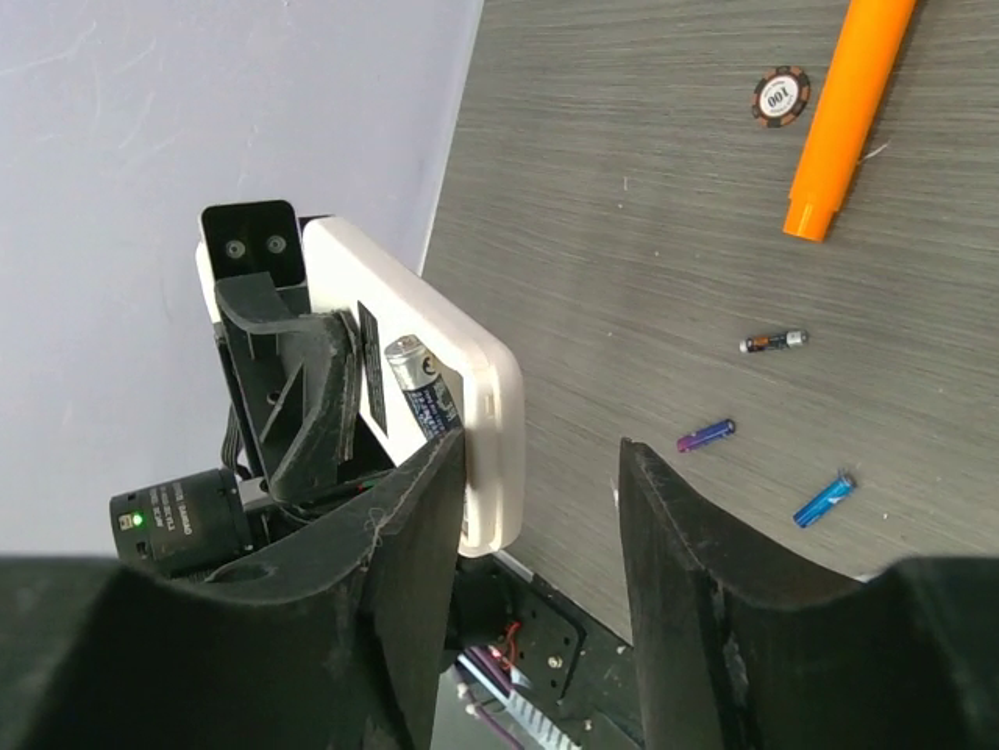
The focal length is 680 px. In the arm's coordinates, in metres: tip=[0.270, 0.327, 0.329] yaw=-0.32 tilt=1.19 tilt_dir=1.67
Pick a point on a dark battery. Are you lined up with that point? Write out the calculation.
Dark battery: at (409, 358)
Where the gripper would land if lowered vertically: (539, 453)
Gap right in the picture ≈ -0.022 m
Gap up in the picture ≈ 0.021 m
Picture right, in the arm's axes = (cos(yaw), sin(yaw)) = (cos(-0.32), sin(-0.32)) = (0.949, -0.315)
Picture up, in the arm's axes = (-sin(yaw), cos(yaw)) = (0.315, 0.949)
Move = gap right × picture right + gap up × picture up = -0.022 × (0.949, -0.315) + 0.021 × (0.315, 0.949) = (-0.014, 0.027) m
New position = tip + move = (0.270, 0.327) + (-0.014, 0.027) = (0.256, 0.354) m
Length of the move = √((-0.014)² + 0.027²) = 0.030 m
Lined up (within 0.02 m)? 0.030 ≥ 0.02, so no
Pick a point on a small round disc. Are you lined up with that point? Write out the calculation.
Small round disc: at (781, 97)
Where the gripper would land if lowered vertically: (539, 453)
Gap right in the picture ≈ -0.080 m (measured in the arm's xy plane; from this camera angle, the point appears right of the landing spot)
Gap up in the picture ≈ 0.239 m
Picture right, in the arm's axes = (cos(yaw), sin(yaw)) = (cos(-0.32), sin(-0.32)) = (0.949, -0.315)
Picture up, in the arm's axes = (-sin(yaw), cos(yaw)) = (0.315, 0.949)
Move = gap right × picture right + gap up × picture up = -0.080 × (0.949, -0.315) + 0.239 × (0.315, 0.949) = (-0.001, 0.252) m
New position = tip + move = (0.270, 0.327) + (-0.001, 0.252) = (0.269, 0.579) m
Length of the move = √((-0.001)² + 0.252²) = 0.252 m
Lined up (within 0.02 m)? 0.252 ≥ 0.02, so no
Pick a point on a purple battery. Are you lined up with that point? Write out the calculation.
Purple battery: at (712, 433)
Where the gripper would land if lowered vertically: (539, 453)
Gap right in the picture ≈ -0.142 m (measured in the arm's xy plane; from this camera angle, the point appears right of the landing spot)
Gap up in the picture ≈ 0.019 m
Picture right, in the arm's axes = (cos(yaw), sin(yaw)) = (cos(-0.32), sin(-0.32)) = (0.949, -0.315)
Picture up, in the arm's axes = (-sin(yaw), cos(yaw)) = (0.315, 0.949)
Move = gap right × picture right + gap up × picture up = -0.142 × (0.949, -0.315) + 0.019 × (0.315, 0.949) = (-0.129, 0.063) m
New position = tip + move = (0.270, 0.327) + (-0.129, 0.063) = (0.141, 0.390) m
Length of the move = √((-0.129)² + 0.063²) = 0.144 m
Lined up (within 0.02 m)? 0.144 ≥ 0.02, so no
